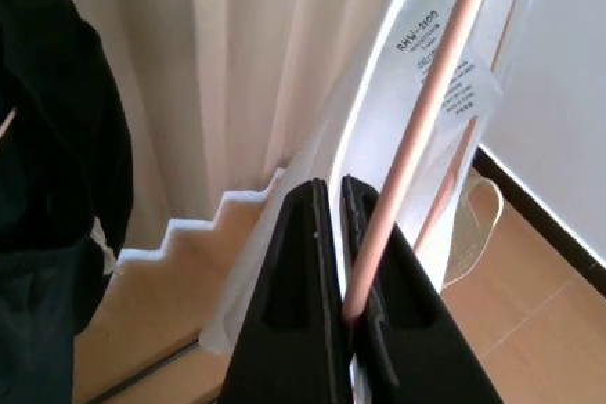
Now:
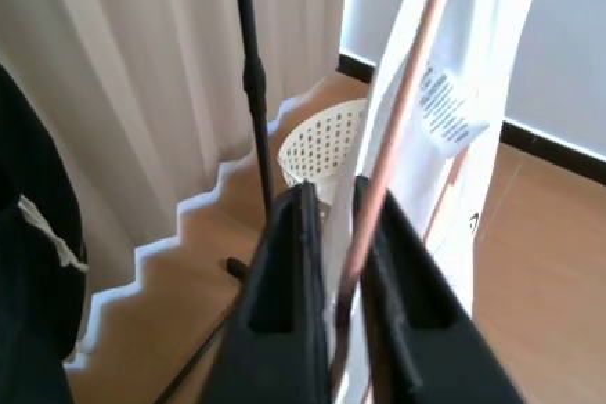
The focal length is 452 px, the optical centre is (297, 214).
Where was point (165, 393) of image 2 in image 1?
[149, 366]
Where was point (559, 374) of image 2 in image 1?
out of view
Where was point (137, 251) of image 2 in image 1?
[174, 221]
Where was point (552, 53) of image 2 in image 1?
out of view
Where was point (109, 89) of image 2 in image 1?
[207, 80]
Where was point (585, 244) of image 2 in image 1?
[601, 387]
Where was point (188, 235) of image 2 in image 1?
[225, 225]
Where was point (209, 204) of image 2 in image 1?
[256, 202]
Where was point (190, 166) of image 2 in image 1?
[252, 164]
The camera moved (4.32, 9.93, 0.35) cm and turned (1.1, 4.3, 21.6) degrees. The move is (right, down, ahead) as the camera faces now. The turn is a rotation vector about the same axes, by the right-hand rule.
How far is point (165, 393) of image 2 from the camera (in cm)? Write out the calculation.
Same point in image 1: (149, 366)
Lens distortion: small
Corrected for the turn = (149, 366) rotated by (-1.1, -4.3, -21.6) degrees = (181, 431)
Shift in y = 431 - 393 = 38 px
Pixels from centre = 431 - 214 = 217 px
Depth = (focal length * move down - pixels from centre * move ahead) / shift = (452 * 9.93 - 217 * 0.35) / 38 = (4488.36 - 75.95) / 38 = 4412.41 / 38 = 116.1 cm
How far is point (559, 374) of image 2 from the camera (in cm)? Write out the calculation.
Same point in image 1: out of view, so can't triangulate
Depth: about 117.3 cm
